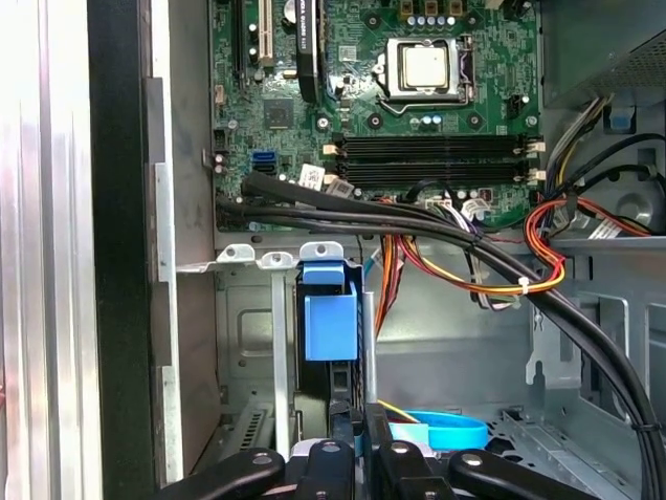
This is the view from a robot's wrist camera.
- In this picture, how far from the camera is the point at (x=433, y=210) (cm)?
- 28.2 cm.
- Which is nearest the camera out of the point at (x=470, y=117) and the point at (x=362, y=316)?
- The point at (x=362, y=316).
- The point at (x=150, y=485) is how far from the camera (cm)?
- 14.7 cm.
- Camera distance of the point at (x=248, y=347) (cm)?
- 31.7 cm.
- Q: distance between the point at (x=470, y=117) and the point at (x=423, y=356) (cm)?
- 18.6 cm.
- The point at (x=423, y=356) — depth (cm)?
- 32.4 cm.
